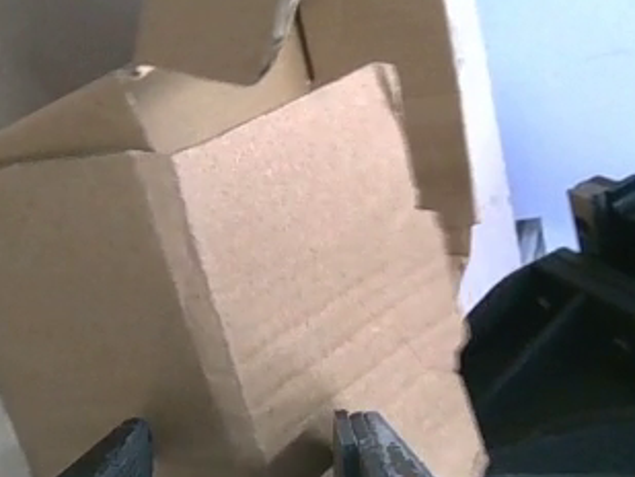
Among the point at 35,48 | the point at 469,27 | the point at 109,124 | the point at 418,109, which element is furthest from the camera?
the point at 469,27

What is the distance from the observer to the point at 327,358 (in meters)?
0.149

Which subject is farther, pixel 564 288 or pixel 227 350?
pixel 564 288

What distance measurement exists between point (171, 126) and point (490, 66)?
0.568 m

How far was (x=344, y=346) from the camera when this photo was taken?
0.498 feet

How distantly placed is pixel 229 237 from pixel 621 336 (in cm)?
11.7

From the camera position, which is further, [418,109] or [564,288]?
[418,109]

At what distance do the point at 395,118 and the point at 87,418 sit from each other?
0.076m

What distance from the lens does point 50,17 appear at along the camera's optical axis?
0.624 ft

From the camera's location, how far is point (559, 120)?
2.206ft

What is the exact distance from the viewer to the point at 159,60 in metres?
0.131

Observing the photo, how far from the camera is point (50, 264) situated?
14.1cm

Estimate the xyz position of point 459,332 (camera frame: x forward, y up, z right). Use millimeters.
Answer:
(173, -18, 28)

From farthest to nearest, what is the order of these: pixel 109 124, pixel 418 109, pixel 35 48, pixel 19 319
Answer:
pixel 418 109 → pixel 35 48 → pixel 19 319 → pixel 109 124

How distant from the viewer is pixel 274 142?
139 millimetres

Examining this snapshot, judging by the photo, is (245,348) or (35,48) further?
(35,48)

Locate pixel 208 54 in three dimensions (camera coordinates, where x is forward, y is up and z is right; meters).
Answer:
(0.129, 0.027, -0.016)

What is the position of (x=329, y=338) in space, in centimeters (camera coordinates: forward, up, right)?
(14.9, -1.7, 0.2)

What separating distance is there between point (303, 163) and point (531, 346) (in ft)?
0.339

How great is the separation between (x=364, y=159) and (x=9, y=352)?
0.072m

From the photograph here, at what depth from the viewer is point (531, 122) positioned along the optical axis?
0.681 m

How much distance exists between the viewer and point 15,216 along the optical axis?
0.140 metres

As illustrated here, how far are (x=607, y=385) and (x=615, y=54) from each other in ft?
1.587
